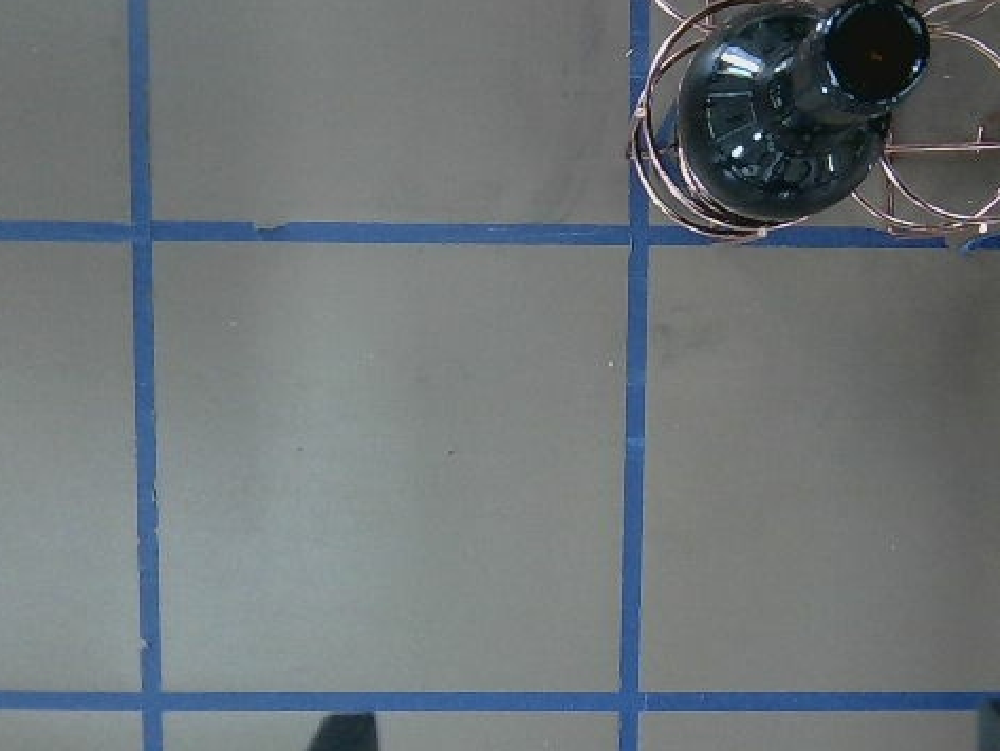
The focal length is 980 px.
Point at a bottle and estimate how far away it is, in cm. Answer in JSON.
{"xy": [812, 142], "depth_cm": 30.3}
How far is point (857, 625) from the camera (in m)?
0.50
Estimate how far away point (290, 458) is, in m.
0.49
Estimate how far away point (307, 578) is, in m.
0.49
